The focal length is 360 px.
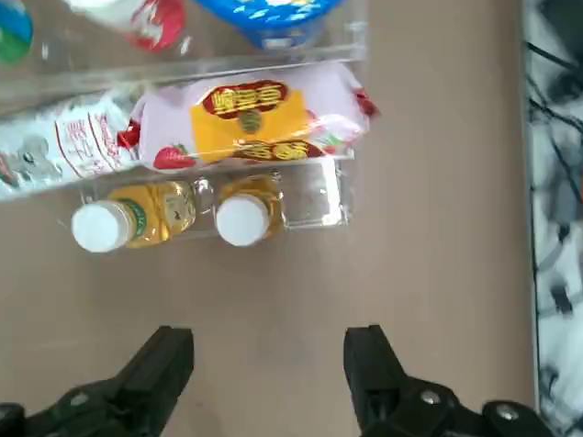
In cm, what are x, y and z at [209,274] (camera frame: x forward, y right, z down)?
(45.0, -10.3, 7.2)

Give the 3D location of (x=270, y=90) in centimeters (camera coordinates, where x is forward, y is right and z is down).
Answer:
(24.9, -1.5, -8.9)

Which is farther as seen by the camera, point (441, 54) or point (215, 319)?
point (215, 319)

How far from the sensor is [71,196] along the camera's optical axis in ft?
1.428

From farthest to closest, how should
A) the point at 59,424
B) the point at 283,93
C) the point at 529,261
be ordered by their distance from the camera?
the point at 529,261 > the point at 283,93 > the point at 59,424

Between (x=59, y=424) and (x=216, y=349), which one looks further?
(x=216, y=349)

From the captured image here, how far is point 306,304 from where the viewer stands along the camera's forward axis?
1.491 feet

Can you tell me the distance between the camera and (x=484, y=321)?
456mm

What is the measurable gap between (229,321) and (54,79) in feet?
1.169

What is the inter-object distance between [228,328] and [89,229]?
0.790ft

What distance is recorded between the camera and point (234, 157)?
0.308m

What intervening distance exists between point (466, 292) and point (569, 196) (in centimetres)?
16.8

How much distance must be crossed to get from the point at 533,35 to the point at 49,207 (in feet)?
1.997

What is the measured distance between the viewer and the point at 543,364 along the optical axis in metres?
0.461

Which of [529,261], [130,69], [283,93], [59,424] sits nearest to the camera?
[59,424]

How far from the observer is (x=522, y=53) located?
1.336ft

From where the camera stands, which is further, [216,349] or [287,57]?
[216,349]

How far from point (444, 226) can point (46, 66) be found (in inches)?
19.98

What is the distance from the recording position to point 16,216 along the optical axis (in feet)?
1.445

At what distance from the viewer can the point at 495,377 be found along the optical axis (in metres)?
0.468

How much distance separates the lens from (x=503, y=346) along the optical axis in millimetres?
461

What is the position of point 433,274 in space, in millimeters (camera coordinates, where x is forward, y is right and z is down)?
(447, 180, 71)

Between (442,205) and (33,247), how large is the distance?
514 millimetres
